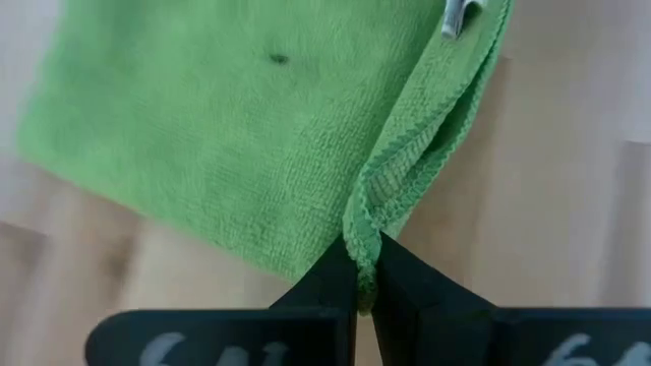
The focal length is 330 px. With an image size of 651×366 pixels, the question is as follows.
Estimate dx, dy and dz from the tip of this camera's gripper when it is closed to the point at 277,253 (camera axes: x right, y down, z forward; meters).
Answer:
(-0.029, 0.006, 0.013)

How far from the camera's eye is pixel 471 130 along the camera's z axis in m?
0.131

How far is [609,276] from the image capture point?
0.379ft

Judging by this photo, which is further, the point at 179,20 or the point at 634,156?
the point at 179,20

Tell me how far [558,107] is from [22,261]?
0.242 meters

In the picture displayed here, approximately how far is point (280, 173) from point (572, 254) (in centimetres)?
11.1

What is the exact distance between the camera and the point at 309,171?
123mm

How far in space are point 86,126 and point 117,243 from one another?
0.055m

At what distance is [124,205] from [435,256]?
0.428 feet

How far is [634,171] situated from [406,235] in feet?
0.283

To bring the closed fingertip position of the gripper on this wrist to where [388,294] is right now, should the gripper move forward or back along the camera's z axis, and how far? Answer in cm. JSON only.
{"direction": "back", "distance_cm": 3.3}

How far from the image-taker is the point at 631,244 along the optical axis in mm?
116

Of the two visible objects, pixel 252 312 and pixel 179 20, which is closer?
pixel 252 312

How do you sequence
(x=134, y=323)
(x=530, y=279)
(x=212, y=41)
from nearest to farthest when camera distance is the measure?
(x=134, y=323) → (x=530, y=279) → (x=212, y=41)

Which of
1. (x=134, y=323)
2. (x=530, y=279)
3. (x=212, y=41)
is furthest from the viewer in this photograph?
(x=212, y=41)

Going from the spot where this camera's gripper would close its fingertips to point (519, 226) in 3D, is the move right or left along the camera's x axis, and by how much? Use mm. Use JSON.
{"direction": "right", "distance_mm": 61}

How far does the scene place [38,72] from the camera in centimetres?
15.6

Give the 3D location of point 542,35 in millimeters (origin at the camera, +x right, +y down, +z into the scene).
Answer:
(87, -62, 133)

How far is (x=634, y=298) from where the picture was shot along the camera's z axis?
0.372 feet

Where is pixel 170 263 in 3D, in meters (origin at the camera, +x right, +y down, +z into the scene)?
(-0.067, 0.033, 0.139)

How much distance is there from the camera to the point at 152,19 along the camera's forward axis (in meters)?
0.154

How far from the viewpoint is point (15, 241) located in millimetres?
153

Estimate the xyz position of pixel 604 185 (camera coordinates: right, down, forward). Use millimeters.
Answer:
(102, 0, 120)

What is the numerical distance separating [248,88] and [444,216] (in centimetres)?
9.5

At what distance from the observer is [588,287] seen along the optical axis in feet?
0.380

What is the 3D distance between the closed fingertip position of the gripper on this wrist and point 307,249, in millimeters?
20
